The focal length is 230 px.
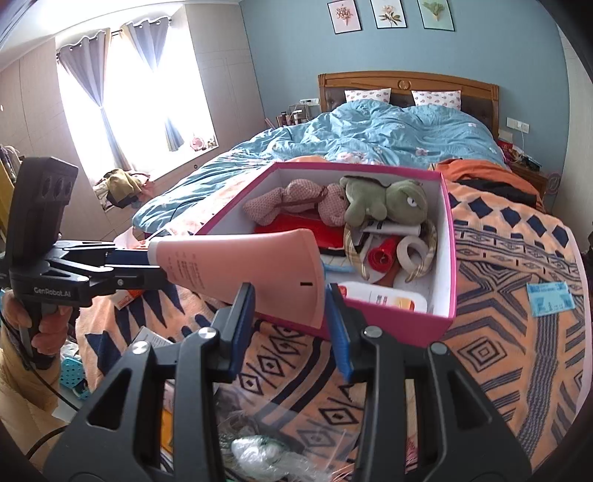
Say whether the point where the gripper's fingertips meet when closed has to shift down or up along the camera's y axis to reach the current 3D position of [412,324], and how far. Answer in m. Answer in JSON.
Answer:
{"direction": "down", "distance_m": 0.037}

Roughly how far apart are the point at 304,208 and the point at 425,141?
1.09 m

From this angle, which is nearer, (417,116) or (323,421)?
(323,421)

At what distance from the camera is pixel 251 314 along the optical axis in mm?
103

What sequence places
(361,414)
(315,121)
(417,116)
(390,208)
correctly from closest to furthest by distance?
(361,414) → (390,208) → (417,116) → (315,121)

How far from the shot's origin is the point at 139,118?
1.90 m

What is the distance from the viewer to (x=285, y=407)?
19.7 centimetres

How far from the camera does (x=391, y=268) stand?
0.30 meters

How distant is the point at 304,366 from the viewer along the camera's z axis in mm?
231

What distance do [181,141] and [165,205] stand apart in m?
1.83

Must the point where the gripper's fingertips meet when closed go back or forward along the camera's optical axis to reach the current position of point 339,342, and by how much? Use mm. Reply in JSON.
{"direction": "back", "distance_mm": 47}

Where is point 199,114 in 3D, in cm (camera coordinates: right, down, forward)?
(-105.4, -144.2, 235.3)

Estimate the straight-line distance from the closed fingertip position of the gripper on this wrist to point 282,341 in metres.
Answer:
0.16

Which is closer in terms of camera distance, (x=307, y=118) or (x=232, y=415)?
(x=232, y=415)

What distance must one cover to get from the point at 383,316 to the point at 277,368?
0.15 m

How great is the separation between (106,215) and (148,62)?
177.3 cm

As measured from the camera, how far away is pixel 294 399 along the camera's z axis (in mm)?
203

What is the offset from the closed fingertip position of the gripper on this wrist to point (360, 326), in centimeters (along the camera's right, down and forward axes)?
(2.8, 0.1, -4.6)

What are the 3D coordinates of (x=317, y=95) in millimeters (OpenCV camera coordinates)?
(349, -1586, 2275)

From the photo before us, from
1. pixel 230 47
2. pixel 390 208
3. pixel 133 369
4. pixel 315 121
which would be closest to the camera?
pixel 133 369

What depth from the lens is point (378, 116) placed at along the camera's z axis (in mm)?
1470

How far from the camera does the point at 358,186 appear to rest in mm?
318

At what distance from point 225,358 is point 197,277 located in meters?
0.10

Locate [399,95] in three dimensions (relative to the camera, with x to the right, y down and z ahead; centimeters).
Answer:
(100.6, -123.8, 159.3)

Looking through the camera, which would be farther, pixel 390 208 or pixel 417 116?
pixel 417 116

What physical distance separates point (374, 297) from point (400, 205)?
135 mm

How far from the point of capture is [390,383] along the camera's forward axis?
51mm
